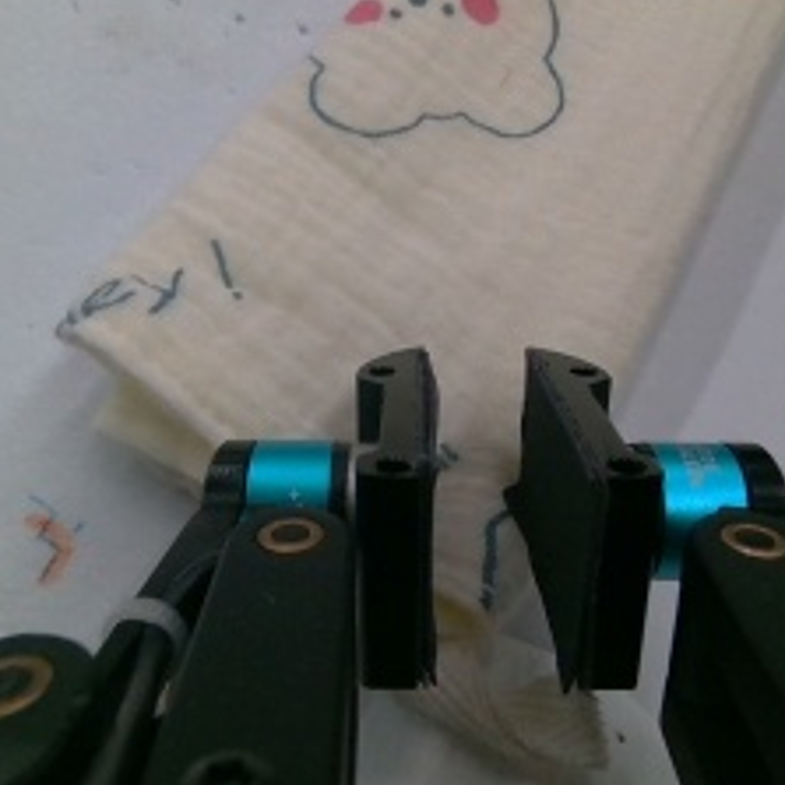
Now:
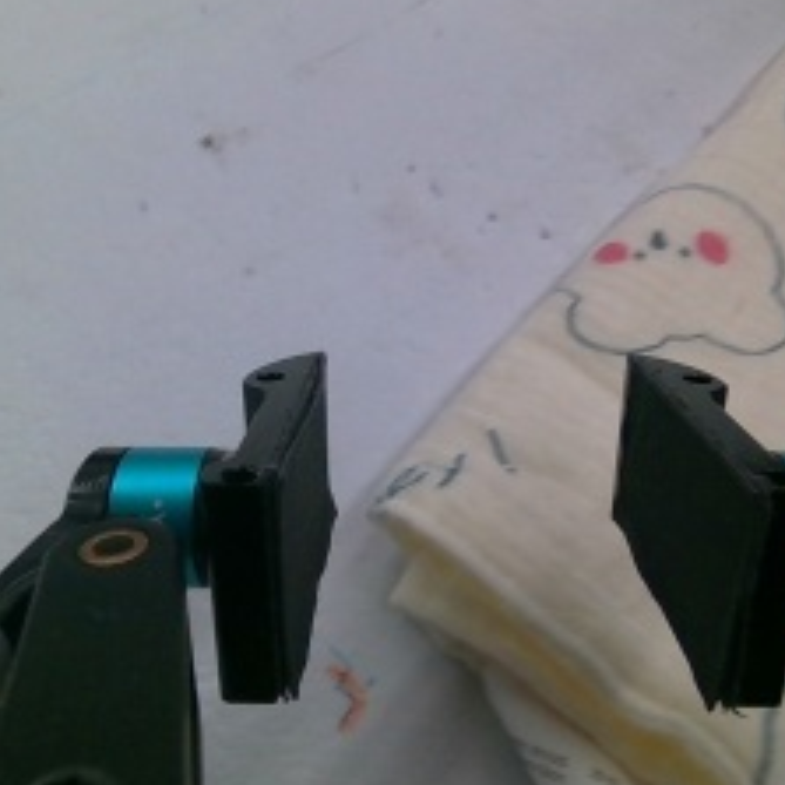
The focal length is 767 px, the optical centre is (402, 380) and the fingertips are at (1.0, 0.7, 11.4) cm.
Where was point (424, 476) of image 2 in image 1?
[131, 296]
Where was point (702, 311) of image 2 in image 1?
[463, 84]
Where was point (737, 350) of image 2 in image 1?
[499, 132]
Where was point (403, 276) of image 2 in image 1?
[130, 91]
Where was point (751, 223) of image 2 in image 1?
out of view
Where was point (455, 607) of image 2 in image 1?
[163, 438]
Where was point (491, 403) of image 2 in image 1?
[217, 201]
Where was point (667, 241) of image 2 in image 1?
out of view
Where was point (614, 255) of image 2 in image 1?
[366, 14]
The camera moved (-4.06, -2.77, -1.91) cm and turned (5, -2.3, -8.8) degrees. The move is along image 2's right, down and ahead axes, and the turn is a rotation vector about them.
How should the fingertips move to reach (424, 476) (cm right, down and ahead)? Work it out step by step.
Same point in image 1: (131, 296)
Lens distortion: small
Without the rotation = (131, 296) rotated by (-5, 2.3, 8.8) degrees = (178, 326)
Shift in x = 178 - 424 = -246 px
Pixels from centre = 178 - 402 = -224 px
Depth = (focal length * move right - pixels from centre * move ahead) / shift = (767 * (-4.06) - (-224) * (-1.91)) / (-246) = (-3114.02 - 427.84) / (-246) = -3541.86 / (-246) = 14.4 cm
Right of the camera = (x - centre x) * depth / focal length = (424 - 402) * 14.4 / 767 = 0.4 cm
Down from the camera = (y - centre y) * depth / focal length = (476 - 380) * 14.4 / 767 = 1.8 cm
Offset = (right, down, depth) - fingertips = (0.4, 1.8, 14.4) - (1.0, 0.7, 11.4) = (-0.6, 1.1, 3.0) cm
Between the fingers? no
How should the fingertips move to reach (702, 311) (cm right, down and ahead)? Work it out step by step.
Same point in image 1: (463, 84)
Lens distortion: small
Without the rotation = (463, 84) rotated by (-5, 2.3, 8.8) degrees = (530, 172)
Shift in x = 530 - 702 = -172 px
Pixels from centre = 530 - 402 = 128 px
Depth = (focal length * move right - pixels from centre * move ahead) / shift = (767 * (-4.06) - 128 * (-1.91)) / (-172) = (-3114.02 - (-244.48)) / (-172) = -2869.54 / (-172) = 16.7 cm
Right of the camera = (x - centre x) * depth / focal length = (702 - 402) * 16.7 / 767 = 6.5 cm
Down from the camera = (y - centre y) * depth / focal length = (311 - 380) * 16.7 / 767 = -1.5 cm
Offset = (right, down, depth) - fingertips = (6.5, -1.5, 16.7) - (1.0, 0.7, 11.4) = (5.5, -2.2, 5.3) cm
Between the fingers? no
